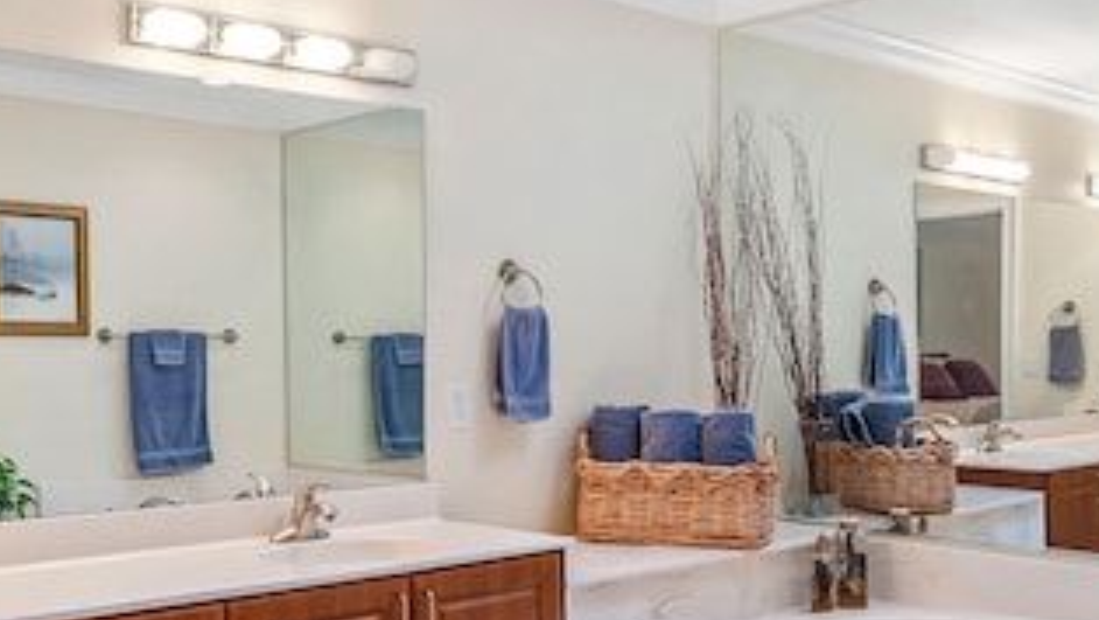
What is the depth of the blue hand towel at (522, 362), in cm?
359.6
